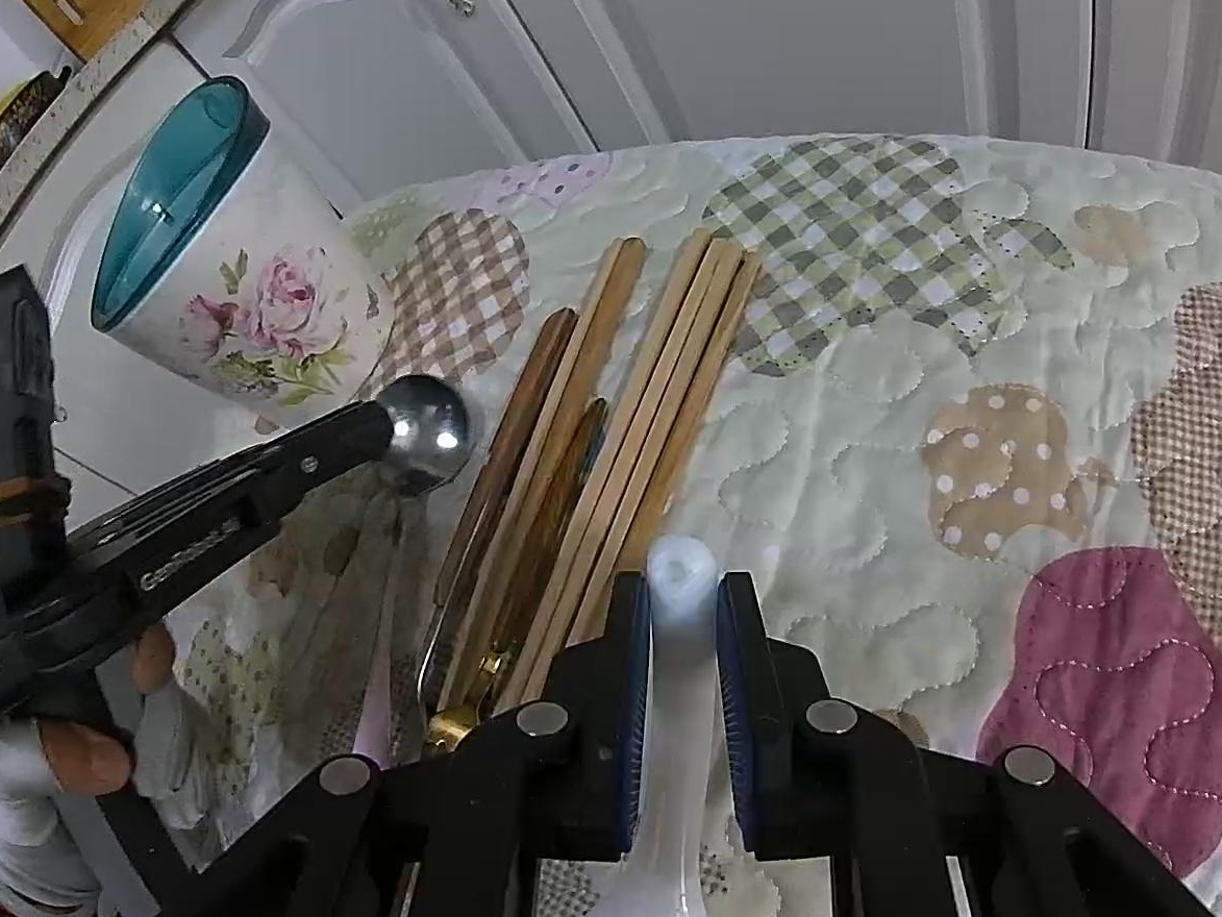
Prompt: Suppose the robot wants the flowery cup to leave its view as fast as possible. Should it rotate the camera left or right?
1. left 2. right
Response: 2

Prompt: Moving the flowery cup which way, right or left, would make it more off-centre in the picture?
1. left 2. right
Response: 1

